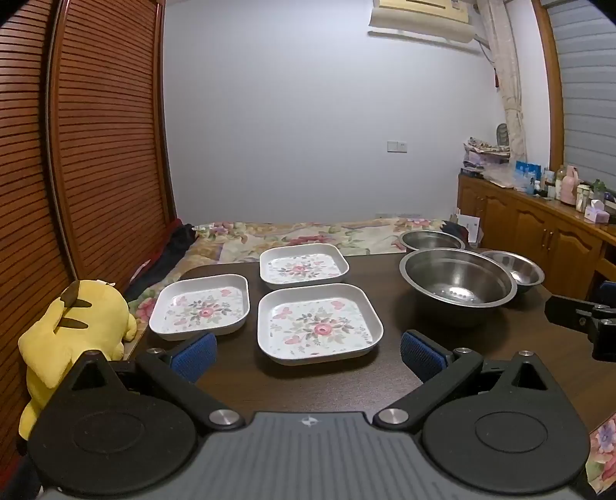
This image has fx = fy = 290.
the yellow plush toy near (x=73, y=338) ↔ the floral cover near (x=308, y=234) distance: 1.20 m
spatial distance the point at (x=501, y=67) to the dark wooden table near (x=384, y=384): 2.54 m
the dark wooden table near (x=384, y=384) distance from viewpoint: 0.27 m
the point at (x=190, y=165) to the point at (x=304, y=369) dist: 2.28 m
